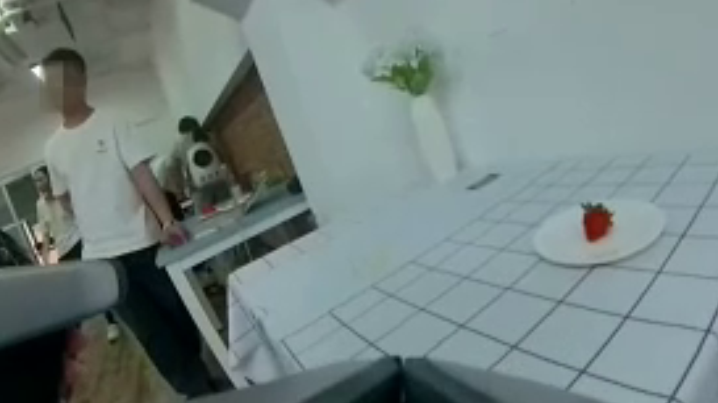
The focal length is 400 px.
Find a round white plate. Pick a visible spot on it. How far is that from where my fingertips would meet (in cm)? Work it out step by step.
Where the fingertips would meet: at (388, 350), depth ≈ 10.7 cm
Round white plate: at (640, 225), depth ≈ 40.3 cm
Forward = object depth - fingertip depth = 40.3 - 10.7 = 29.6 cm
Right of the fingertips ≈ 25.8 cm
Down from the fingertips ≈ 1.5 cm
Distance = √(forward² + right² + down²) = √(29.6² + 25.8² + 1.5²) = 39.3 cm
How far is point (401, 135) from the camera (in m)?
1.103
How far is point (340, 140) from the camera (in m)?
1.114
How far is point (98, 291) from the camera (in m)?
0.144
